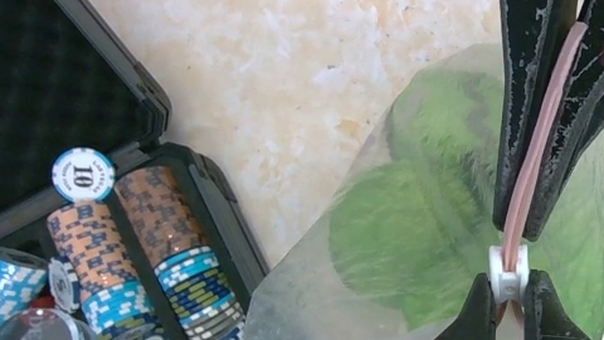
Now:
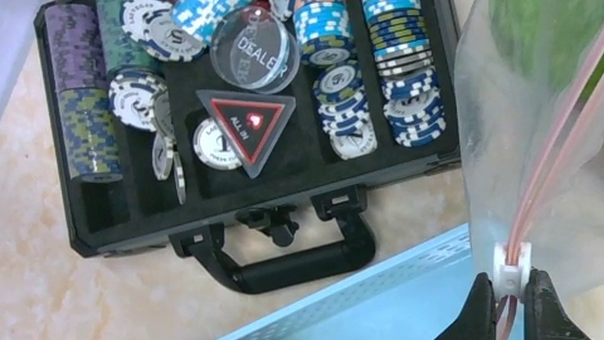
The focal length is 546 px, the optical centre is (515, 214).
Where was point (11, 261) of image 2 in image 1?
out of view
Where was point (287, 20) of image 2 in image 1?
[76, 312]
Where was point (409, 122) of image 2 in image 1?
out of view
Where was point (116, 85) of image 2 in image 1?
out of view
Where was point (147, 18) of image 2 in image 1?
out of view
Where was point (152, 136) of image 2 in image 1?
out of view
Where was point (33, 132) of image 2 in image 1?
out of view
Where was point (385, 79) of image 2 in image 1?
out of view
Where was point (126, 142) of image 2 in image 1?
out of view
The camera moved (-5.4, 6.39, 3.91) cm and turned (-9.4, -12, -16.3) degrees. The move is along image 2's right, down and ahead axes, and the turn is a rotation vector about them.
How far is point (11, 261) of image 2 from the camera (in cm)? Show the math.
Match in image 1: out of view, so can't triangulate
Depth by eye ≈ 49.5 cm
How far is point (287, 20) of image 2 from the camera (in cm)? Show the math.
Match in image 1: (76, 312)
Lens distortion: too large to triangulate
Depth by eye ≈ 38.7 cm
